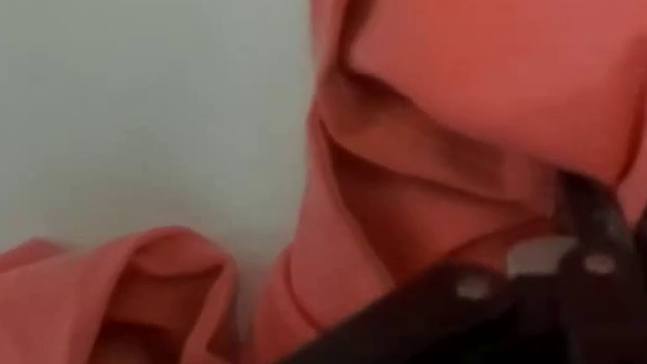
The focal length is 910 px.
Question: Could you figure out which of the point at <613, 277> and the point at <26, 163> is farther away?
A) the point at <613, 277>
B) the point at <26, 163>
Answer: B)

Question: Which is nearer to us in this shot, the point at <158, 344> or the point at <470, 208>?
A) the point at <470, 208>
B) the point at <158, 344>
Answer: A)

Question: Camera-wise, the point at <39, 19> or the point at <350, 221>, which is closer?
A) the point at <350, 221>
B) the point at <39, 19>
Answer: A)

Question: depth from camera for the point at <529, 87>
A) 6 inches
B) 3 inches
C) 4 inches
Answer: A)

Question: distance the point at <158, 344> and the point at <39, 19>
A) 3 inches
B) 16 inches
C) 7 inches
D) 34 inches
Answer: A)

